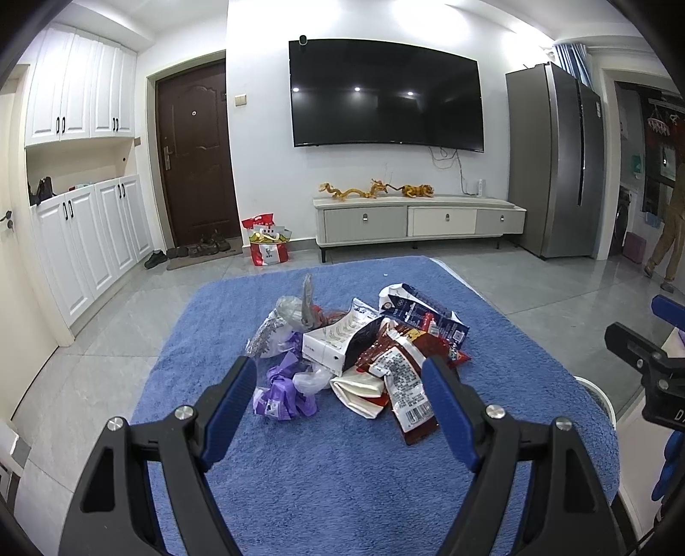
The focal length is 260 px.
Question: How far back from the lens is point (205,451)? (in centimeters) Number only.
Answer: 6

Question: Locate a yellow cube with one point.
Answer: Not in view

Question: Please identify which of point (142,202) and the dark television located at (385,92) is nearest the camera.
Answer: dark television located at (385,92)

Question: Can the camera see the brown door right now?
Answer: Yes

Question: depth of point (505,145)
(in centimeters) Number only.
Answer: 182

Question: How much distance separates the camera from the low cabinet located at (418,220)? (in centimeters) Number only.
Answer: 180

